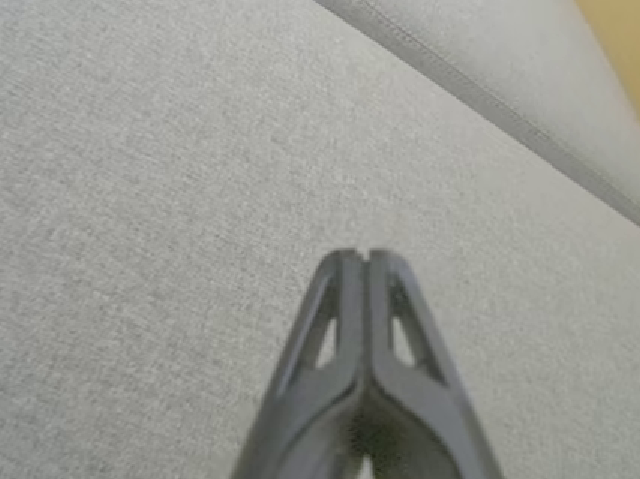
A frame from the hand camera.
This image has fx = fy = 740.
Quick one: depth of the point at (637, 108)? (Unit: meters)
About 1.045m.
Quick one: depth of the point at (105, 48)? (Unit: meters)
About 0.295m.
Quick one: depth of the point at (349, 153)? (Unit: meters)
About 0.346m.
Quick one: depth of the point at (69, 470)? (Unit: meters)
About 0.192m.
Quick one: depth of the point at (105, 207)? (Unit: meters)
About 0.243m.
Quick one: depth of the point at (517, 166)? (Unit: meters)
About 0.473m.
